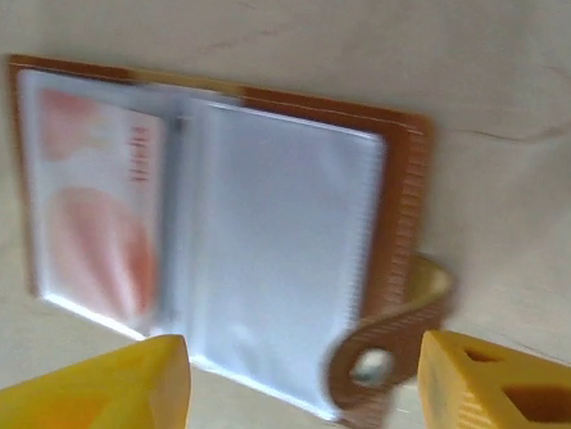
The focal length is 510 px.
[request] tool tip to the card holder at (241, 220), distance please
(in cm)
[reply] About 7.0 centimetres from the card holder.
